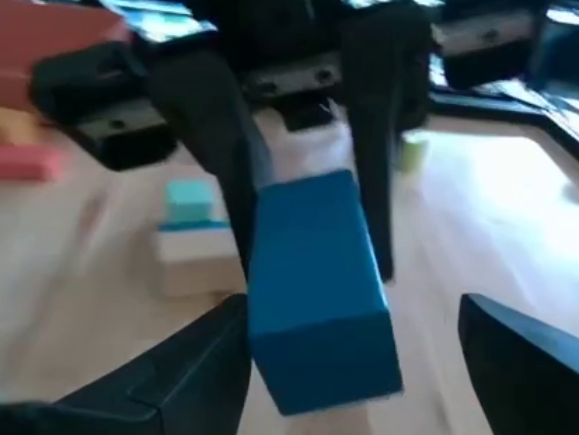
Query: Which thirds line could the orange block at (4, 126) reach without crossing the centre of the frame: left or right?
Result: left
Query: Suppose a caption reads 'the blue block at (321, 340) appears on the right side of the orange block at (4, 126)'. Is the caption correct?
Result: yes
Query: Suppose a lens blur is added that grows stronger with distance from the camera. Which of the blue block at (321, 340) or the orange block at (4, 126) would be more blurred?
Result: the orange block
